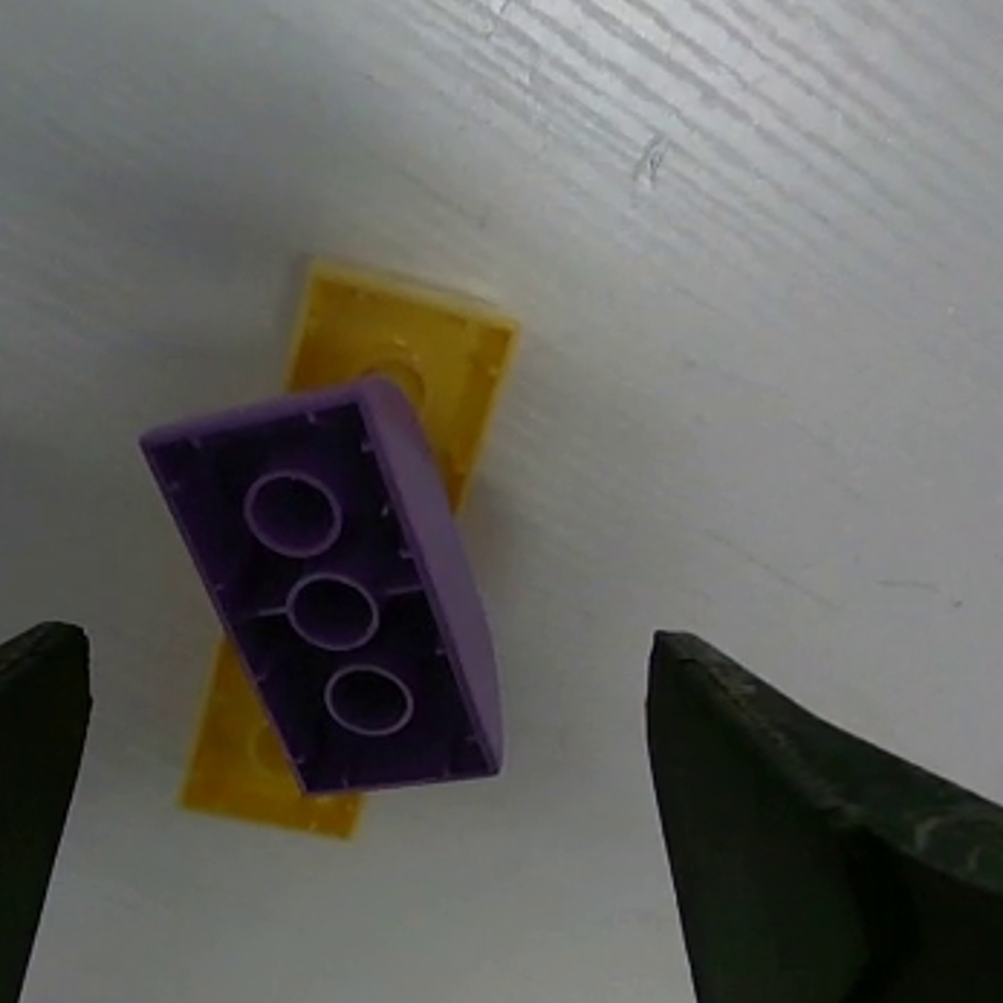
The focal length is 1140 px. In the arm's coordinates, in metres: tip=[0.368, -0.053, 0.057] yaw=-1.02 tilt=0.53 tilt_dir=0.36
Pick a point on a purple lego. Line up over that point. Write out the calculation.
Purple lego: pixel (304, 498)
Going straight down, the gripper lands at: (358, 620)
Offset right in the picture ≈ -0.007 m
Offset up in the picture ≈ 0.017 m
Picture right, in the arm's axes = (cos(yaw), sin(yaw)) = (cos(-1.02), sin(-1.02)) = (0.523, -0.852)
Picture up, in the arm's axes = (-sin(yaw), cos(yaw)) = (0.852, 0.523)
Move = offset right × picture right + offset up × picture up = -0.007 × (0.523, -0.852) + 0.017 × (0.852, 0.523) = (0.011, 0.015) m
Target = tip + move = (0.368, -0.053) + (0.011, 0.015) = (0.379, -0.038) m
Length of the move = √(0.011² + 0.015²) = 0.019 m
Lined up already (within 0.02 m)? 0.019 < 0.02, so yes
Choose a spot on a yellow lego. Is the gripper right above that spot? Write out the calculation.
Yellow lego: pixel (440, 345)
Going straight down, the gripper lands at: (358, 620)
Offset right in the picture ≈ 0.016 m
Offset up in the picture ≈ 0.031 m
Picture right, in the arm's axes = (cos(yaw), sin(yaw)) = (cos(-1.02), sin(-1.02)) = (0.523, -0.852)
Picture up, in the arm's axes = (-sin(yaw), cos(yaw)) = (0.852, 0.523)
Move = offset right × picture right + offset up × picture up = 0.016 × (0.523, -0.852) + 0.031 × (0.852, 0.523) = (0.035, 0.003) m
Target = tip + move = (0.368, -0.053) + (0.035, 0.003) = (0.403, -0.050) m
Length of the move = √(0.035² + 0.003²) = 0.035 m
Lined up (within 0.02 m)? 0.035 ≥ 0.02, so no
